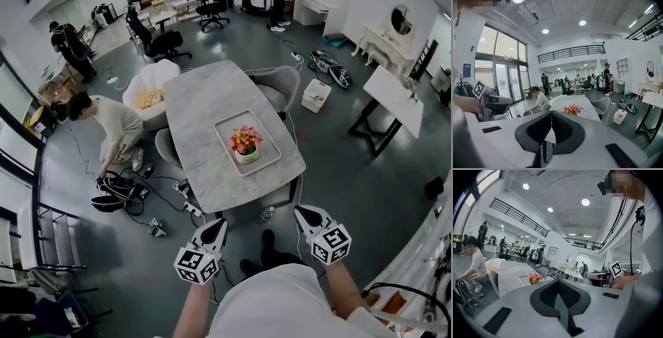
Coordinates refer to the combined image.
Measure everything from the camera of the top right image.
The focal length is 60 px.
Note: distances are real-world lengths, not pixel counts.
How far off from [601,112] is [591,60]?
4.245 meters

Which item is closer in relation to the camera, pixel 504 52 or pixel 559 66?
pixel 504 52

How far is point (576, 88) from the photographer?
4.667 metres

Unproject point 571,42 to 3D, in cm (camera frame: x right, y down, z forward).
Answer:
(119.2, -346.5, 413.1)

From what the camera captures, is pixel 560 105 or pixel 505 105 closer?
pixel 505 105

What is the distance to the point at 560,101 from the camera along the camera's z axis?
1153mm

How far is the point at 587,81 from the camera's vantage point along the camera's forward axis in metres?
3.462

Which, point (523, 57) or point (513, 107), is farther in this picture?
point (523, 57)

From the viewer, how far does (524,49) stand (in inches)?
142.87

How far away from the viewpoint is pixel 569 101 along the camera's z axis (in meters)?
1.062

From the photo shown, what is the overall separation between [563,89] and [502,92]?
306.2cm

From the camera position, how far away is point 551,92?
4725 millimetres

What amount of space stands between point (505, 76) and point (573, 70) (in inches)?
236.83

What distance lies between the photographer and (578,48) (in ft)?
13.470

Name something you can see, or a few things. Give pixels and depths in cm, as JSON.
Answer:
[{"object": "flower", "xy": [571, 109], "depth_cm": 47.5}]

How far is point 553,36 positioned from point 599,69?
15.265 feet

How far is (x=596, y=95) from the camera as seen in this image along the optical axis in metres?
2.801

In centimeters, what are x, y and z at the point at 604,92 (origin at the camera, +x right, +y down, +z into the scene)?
(282.9, 50.4, 303.0)
